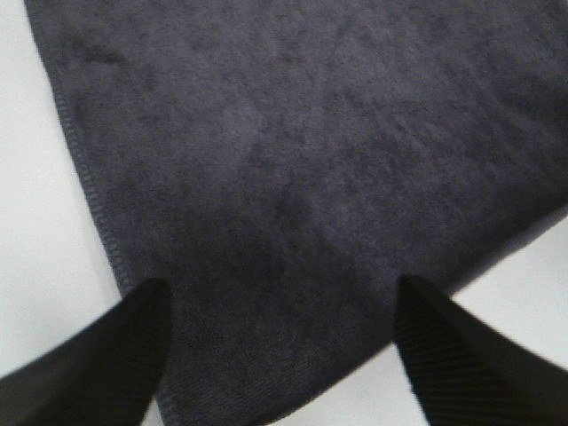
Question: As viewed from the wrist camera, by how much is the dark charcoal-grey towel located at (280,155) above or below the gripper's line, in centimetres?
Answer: up: 1.0 cm

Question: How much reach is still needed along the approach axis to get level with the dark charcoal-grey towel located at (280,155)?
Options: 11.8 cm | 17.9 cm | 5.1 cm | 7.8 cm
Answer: 11.8 cm

